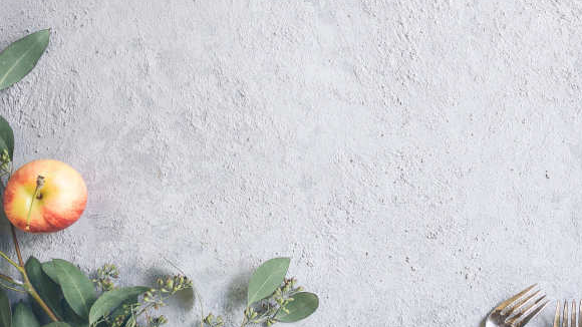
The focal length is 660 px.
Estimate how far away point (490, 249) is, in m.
0.538
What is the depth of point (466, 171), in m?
0.541
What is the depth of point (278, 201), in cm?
53.9
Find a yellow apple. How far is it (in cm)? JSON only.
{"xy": [44, 197], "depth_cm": 49.4}
